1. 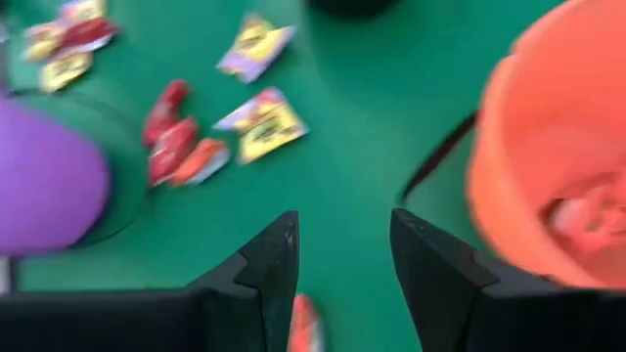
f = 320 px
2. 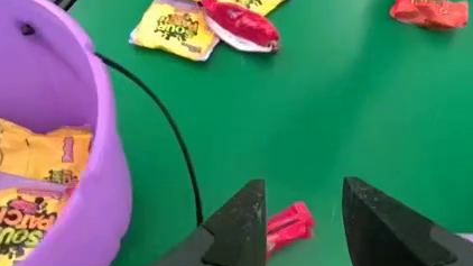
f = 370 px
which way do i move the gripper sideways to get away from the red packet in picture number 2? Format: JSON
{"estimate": "left"}
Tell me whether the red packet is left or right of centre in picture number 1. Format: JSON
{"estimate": "left"}
